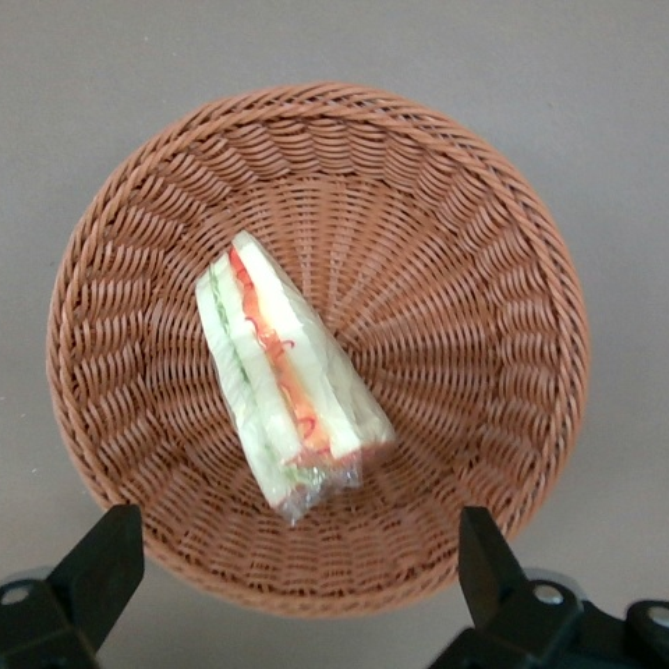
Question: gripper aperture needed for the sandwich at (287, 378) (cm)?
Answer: About 5.9 centimetres.

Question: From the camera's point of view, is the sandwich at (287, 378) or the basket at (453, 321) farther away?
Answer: Looks like the basket.

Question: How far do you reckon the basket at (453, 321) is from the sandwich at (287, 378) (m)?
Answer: approx 0.126 metres

